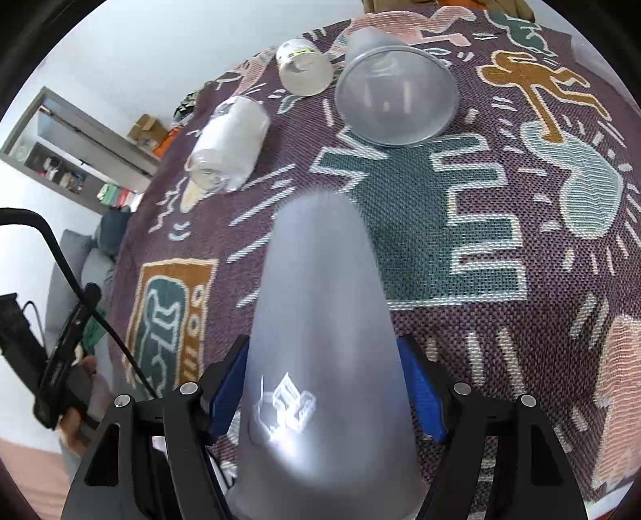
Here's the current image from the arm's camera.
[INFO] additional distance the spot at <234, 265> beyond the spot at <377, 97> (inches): 3
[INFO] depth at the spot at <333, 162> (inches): 8
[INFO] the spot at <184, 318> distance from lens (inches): 9
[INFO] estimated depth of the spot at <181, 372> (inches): 8
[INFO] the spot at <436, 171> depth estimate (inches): 6
